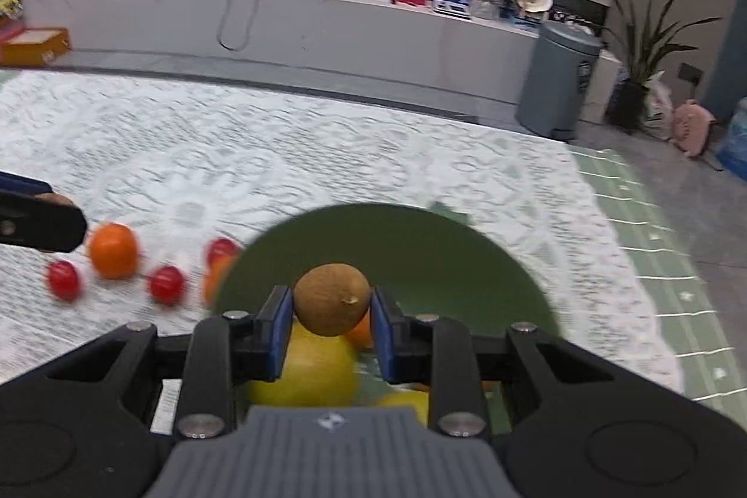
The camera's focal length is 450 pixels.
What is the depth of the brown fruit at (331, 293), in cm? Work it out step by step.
Physical size: about 2.4 cm
Endpoints: (330, 264), (334, 335)
Apparent size = sqrt((334 - 330)^2 + (335 - 264)^2) = 71 px
Distance from the camera = focal length * physical size / apparent size = 450 * 2.4 / 71 = 15.2 cm
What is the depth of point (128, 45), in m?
1.813
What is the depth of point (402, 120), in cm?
58.6
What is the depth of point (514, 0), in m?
1.663
